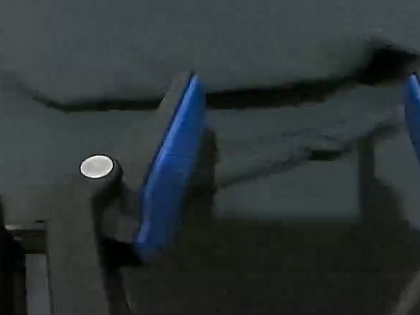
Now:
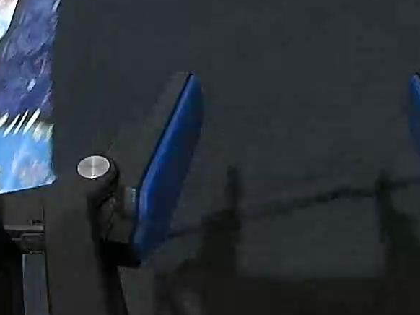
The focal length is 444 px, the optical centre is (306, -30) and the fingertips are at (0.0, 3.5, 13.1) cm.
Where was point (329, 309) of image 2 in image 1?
[308, 284]
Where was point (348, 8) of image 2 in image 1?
out of view
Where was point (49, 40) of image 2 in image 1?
out of view
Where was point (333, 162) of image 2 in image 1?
[305, 122]
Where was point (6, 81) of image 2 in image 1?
out of view
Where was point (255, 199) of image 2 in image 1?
[229, 162]
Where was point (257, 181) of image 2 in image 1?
[225, 144]
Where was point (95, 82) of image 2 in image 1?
[33, 37]
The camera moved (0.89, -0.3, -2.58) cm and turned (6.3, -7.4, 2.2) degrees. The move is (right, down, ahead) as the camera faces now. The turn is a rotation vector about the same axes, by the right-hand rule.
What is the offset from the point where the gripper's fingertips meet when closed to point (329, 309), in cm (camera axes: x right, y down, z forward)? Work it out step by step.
Same point in image 1: (308, 284)
Lens distortion: too large to triangulate
Depth ≈ 14.4 cm
Right of the camera ≈ 1.0 cm
Down from the camera ≈ 14.0 cm
From the fingertips = (right, down, depth) − fingertips = (1.0, 14.0, 14.4) − (0.0, 3.5, 13.1) = (1.0, 10.5, 1.3) cm
Would the fingertips close on that exact spot? no
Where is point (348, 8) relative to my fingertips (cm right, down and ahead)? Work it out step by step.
Same point in image 1: out of view, so can't triangulate
Depth ≈ 25.6 cm
Right of the camera = (x − centre x) × depth ÷ focal length = (348 − 306) × 25.6 ÷ 444 = 2.4 cm
Down from the camera = (y − centre y) × depth ÷ focal length = (8 − (-30)) × 25.6 ÷ 444 = 2.2 cm
From the fingertips = (right, down, depth) − fingertips = (2.4, 2.2, 25.6) − (0.0, 3.5, 13.1) = (2.4, -1.3, 12.5) cm
Would the fingertips close on that exact spot? no
